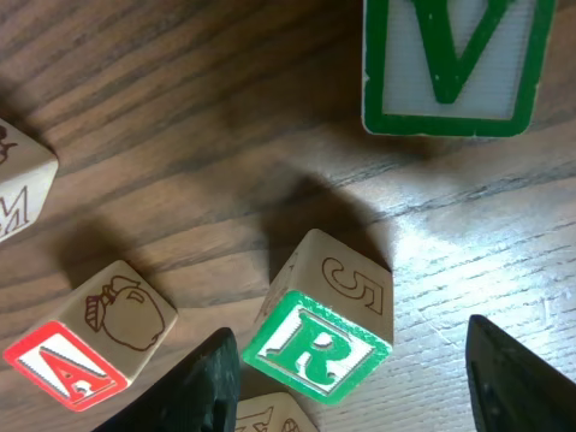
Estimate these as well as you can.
Input: From the camera's view, which of right or left makes the statement 'the block at pixel <83, 354> lies to the ___ of the green-faced cube at pixel <455, 52>' untrue?
Output: right
Input: Is this statement false or true: the block at pixel <83, 354> is not to the right of the green-faced cube at pixel <455, 52>?
Output: true
Input: Reading the image from its top edge downward, does the block at pixel <83, 354> come after the green-faced cube at pixel <455, 52>?
Output: yes
